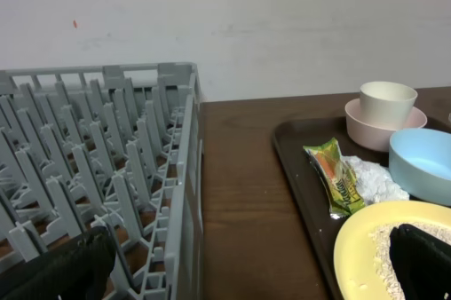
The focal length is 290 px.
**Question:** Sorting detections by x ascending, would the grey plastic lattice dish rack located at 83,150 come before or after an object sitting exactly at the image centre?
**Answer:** Before.

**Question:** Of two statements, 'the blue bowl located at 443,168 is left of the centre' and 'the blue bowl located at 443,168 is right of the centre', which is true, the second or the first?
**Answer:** The second.

